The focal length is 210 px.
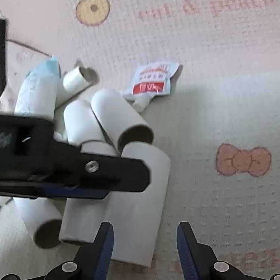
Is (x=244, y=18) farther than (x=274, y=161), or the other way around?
(x=244, y=18)

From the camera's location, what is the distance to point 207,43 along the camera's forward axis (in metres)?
0.28

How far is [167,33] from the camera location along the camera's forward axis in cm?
29.0

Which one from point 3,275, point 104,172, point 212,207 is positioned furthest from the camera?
point 3,275

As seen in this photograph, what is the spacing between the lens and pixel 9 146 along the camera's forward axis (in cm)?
7.8

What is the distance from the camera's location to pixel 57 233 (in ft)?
0.63

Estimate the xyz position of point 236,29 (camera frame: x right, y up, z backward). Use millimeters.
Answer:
(136, 169, -251)

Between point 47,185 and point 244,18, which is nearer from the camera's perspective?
point 47,185

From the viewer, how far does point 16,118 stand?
0.08 m

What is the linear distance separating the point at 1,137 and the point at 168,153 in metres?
0.16

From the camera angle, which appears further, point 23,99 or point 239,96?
point 23,99

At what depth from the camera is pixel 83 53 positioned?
0.36 metres

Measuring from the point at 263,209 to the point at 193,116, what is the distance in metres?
0.13

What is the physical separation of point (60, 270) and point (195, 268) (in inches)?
2.17

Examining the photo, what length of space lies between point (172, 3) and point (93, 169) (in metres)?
0.28

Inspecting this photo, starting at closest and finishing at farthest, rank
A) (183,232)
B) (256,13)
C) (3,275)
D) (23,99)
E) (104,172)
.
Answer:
(183,232)
(104,172)
(3,275)
(256,13)
(23,99)

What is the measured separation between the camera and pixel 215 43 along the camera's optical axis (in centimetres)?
27.1

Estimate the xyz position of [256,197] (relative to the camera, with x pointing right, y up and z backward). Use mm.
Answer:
(97, -44, -147)

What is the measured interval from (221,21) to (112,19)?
0.564 ft

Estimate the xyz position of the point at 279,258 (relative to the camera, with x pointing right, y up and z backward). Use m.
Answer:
(0.104, -0.082, -0.108)

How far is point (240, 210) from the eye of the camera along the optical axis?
14.6 cm

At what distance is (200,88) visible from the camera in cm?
25.8

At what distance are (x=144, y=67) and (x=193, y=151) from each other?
0.17 meters
